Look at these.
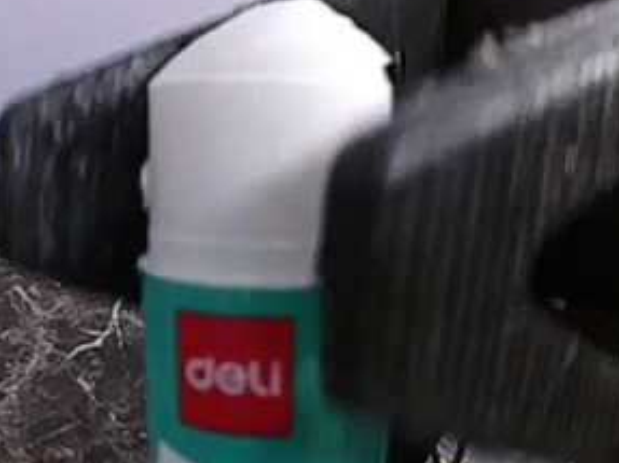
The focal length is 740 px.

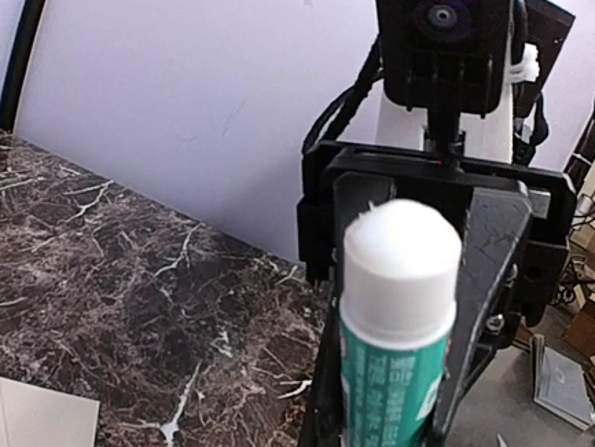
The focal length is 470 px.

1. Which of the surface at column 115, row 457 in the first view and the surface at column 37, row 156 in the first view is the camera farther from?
The surface at column 115, row 457 in the first view.
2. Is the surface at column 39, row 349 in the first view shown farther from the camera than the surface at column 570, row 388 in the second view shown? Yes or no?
No.
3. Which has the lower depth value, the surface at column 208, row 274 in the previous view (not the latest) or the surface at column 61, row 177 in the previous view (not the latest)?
The surface at column 208, row 274 in the previous view (not the latest).
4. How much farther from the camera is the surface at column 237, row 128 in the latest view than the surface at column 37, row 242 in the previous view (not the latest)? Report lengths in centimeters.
70.1 cm.
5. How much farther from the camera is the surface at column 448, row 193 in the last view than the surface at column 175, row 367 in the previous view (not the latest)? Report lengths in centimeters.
8.9 cm.
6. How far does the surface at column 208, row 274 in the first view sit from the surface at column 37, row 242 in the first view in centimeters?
3.0 cm.
